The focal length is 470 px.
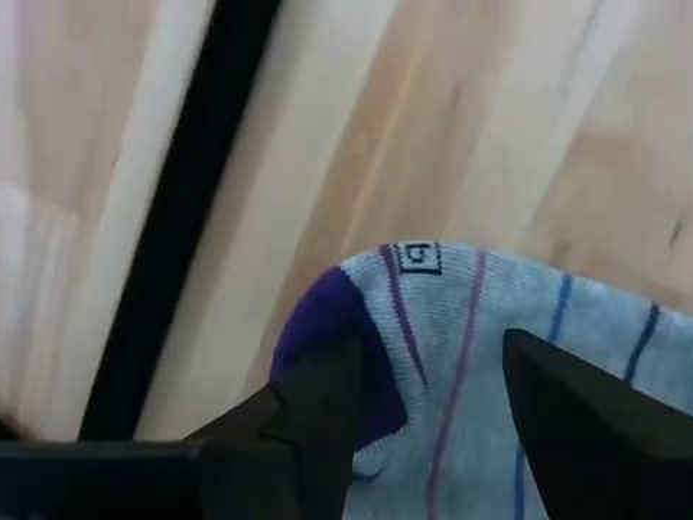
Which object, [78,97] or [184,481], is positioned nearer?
[184,481]

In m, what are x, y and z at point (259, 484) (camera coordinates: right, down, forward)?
(-0.009, 0.022, 0.047)

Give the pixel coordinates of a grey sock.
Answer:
(575, 347)

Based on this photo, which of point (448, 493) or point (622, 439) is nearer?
point (622, 439)

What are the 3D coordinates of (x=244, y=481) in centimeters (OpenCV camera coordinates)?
(-0.9, 2.1, 4.4)

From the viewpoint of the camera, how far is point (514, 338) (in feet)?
0.319

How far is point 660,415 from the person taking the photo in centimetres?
6.1

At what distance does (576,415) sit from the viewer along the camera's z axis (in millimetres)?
69

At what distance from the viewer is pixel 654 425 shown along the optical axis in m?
0.058

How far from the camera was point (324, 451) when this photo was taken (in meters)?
0.072

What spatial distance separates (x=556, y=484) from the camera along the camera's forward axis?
77mm

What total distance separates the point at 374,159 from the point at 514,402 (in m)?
0.070

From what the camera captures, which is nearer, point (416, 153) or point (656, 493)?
point (656, 493)

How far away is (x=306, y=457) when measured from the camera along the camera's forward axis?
0.063 metres

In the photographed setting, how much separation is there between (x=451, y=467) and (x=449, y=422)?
0.48 inches

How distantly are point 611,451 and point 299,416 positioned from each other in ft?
0.142

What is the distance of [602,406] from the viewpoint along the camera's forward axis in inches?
2.55

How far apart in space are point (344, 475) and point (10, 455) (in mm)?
61
